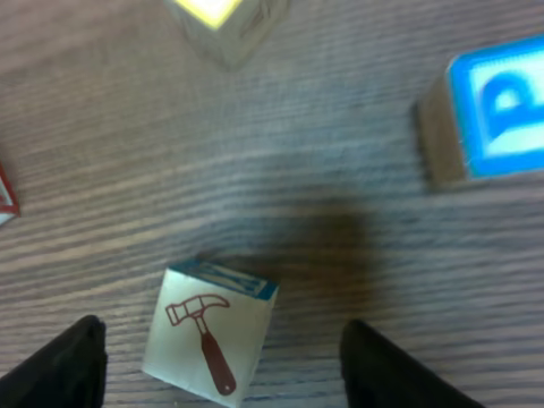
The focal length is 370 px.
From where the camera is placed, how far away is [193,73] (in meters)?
0.133

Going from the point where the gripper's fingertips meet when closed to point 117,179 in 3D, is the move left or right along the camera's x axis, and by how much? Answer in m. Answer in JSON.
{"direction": "left", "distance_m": 0.048}

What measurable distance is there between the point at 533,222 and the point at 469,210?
0.057 feet

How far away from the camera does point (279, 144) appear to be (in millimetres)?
128

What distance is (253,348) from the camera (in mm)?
96

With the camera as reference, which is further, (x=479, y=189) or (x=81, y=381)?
(x=479, y=189)

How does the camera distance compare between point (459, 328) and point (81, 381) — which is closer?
point (81, 381)

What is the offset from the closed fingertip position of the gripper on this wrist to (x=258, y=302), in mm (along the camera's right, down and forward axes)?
(7, -9, 3)

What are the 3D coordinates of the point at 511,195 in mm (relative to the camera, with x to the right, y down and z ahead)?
(72, -3, 120)

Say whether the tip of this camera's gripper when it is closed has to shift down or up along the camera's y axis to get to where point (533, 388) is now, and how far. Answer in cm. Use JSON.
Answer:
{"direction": "down", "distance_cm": 2.0}

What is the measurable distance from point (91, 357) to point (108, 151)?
0.269ft

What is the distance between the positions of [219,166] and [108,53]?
6.4 cm

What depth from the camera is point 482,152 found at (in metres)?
0.092

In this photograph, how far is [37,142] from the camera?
0.456 ft

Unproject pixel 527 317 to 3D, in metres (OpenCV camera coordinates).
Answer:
(0.075, 0.034, 0.118)

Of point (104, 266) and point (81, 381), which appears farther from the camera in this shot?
point (104, 266)

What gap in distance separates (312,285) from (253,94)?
0.069 meters

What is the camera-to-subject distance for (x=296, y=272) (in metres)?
0.126

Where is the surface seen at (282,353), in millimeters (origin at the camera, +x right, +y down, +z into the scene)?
(3, 50, 125)

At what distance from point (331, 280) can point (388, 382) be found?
0.177 feet

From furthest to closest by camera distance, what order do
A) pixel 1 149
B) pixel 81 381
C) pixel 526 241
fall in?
pixel 1 149 → pixel 526 241 → pixel 81 381

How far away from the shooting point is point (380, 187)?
12.4cm

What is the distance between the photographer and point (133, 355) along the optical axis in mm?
130

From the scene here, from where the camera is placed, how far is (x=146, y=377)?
129 mm

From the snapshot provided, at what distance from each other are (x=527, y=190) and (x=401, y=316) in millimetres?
54

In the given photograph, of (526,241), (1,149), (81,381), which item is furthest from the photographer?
(1,149)

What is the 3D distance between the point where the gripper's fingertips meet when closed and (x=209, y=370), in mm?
12
